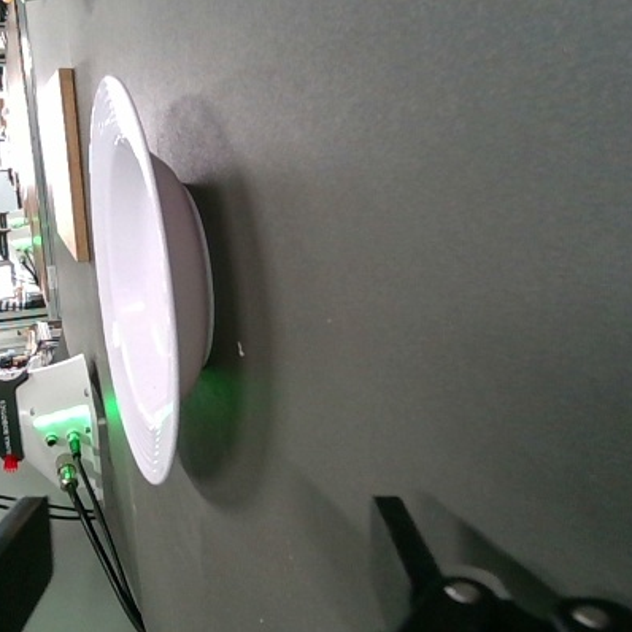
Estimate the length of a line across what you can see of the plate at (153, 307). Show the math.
Real size ≈ 14.7 cm
Opposite edges: (134, 105), (174, 449)
Size in the image = sqrt((174 - 134)^2 + (449 - 105)^2) = 346 px
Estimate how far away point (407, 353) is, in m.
0.16
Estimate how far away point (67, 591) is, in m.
0.81
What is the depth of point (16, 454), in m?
0.86
